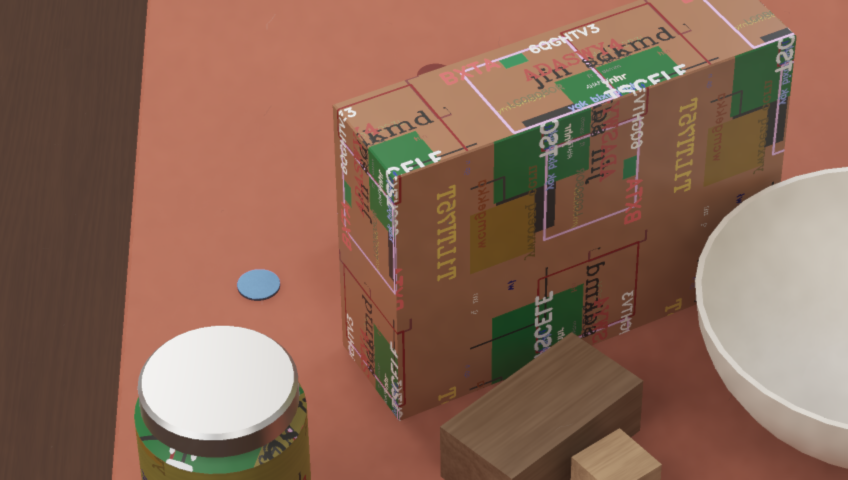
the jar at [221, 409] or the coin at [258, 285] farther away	The coin.
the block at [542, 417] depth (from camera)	1.25 m.
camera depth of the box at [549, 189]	1.25 m.
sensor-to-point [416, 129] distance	1.21 m.
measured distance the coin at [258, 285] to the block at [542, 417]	0.20 m.
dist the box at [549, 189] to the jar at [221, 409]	0.21 m.
